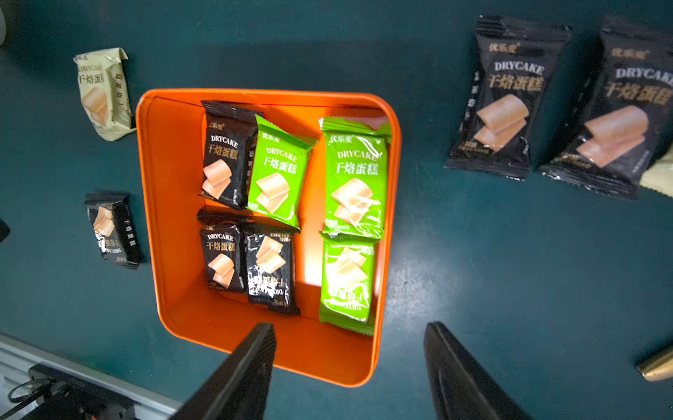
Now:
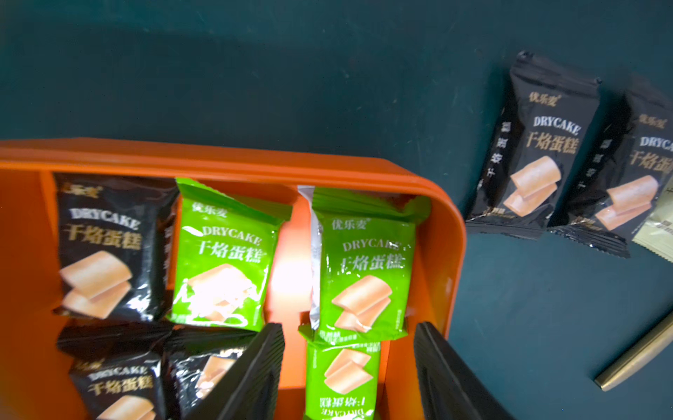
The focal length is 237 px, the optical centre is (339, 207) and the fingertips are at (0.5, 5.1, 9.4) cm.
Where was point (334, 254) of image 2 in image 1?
[332, 160]
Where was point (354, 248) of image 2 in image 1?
[345, 156]
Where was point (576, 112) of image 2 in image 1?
[538, 55]
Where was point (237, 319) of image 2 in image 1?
[281, 212]
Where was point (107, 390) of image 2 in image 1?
[214, 247]
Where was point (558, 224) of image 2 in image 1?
[544, 163]
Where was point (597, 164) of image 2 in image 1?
[579, 102]
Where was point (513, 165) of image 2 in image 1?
[479, 104]
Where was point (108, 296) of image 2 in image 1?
[220, 185]
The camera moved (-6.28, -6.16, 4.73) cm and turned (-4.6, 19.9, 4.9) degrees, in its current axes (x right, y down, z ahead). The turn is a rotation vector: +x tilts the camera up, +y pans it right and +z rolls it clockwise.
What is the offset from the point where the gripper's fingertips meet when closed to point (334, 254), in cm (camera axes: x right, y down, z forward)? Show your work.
Same point in image 1: (332, 160)
Lens distortion: small
Corrected for the turn = (332, 160) rotated by (4.6, -19.9, -4.9) degrees = (239, 140)
Parallax in y = 140 - 254 = -114 px
Pixels from centre = 140 - 207 = -67 px
Depth = (focal length * move down - pixels from centre * move ahead) / parallax = (237 * (-6.16) - (-67) * 4.73) / (-114) = (-1459.92 - (-316.91)) / (-114) = -1143.01 / (-114) = 10.0 cm
Right of the camera = (x - centre x) * depth / focal length = (334 - 339) * 10.0 / 237 = -0.2 cm
Down from the camera = (y - centre y) * depth / focal length = (254 - 207) * 10.0 / 237 = 2.0 cm
Offset = (right, down, depth) - fingertips = (-0.2, 2.0, 10.0) - (0.5, 5.1, 9.4) = (-0.7, -3.1, 0.6) cm
Between the fingers? no
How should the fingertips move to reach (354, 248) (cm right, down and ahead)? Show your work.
Same point in image 1: (345, 156)
Lens distortion: small
Corrected for the turn = (345, 156) rotated by (4.6, -19.9, -4.9) degrees = (253, 135)
Parallax in y = 135 - 248 = -113 px
Pixels from centre = 135 - 207 = -72 px
Depth = (focal length * move down - pixels from centre * move ahead) / parallax = (237 * (-6.16) - (-72) * 4.73) / (-113) = (-1459.92 - (-340.56)) / (-113) = -1119.36 / (-113) = 9.9 cm
Right of the camera = (x - centre x) * depth / focal length = (354 - 339) * 9.9 / 237 = 0.6 cm
Down from the camera = (y - centre y) * depth / focal length = (248 - 207) * 9.9 / 237 = 1.7 cm
Offset = (right, down, depth) - fingertips = (0.6, 1.7, 9.9) - (0.5, 5.1, 9.4) = (0.1, -3.4, 0.5) cm
Between the fingers? no
